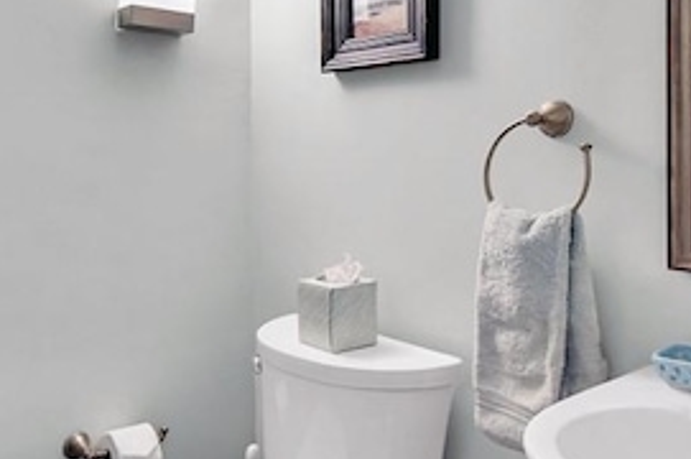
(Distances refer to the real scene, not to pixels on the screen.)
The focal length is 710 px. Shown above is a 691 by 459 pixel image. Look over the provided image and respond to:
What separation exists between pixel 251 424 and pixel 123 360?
0.48 metres

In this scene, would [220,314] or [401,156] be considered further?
[220,314]

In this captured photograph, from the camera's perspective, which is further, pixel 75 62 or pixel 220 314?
pixel 220 314

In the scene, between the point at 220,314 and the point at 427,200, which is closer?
the point at 427,200

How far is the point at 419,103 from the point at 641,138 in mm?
439

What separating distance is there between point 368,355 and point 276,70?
0.79 m

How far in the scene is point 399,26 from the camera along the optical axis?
1540 millimetres

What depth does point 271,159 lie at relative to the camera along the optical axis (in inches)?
75.8

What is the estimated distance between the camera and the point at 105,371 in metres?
1.72

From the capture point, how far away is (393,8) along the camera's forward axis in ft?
5.07

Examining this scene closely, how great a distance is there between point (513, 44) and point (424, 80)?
0.69 feet

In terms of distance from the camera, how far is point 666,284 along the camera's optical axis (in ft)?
4.24

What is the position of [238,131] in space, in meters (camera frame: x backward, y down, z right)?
(-1.94, -0.27, -0.30)

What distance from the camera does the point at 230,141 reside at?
1926 millimetres

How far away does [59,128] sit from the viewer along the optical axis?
1551mm

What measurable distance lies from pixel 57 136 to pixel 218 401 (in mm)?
863

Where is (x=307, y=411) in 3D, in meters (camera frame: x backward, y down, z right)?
(-1.51, 0.36, -0.09)

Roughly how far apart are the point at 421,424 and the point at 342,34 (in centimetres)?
84

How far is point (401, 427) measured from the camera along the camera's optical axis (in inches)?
58.1

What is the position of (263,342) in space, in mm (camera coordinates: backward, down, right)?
(-1563, 235, -184)

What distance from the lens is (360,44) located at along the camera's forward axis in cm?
162
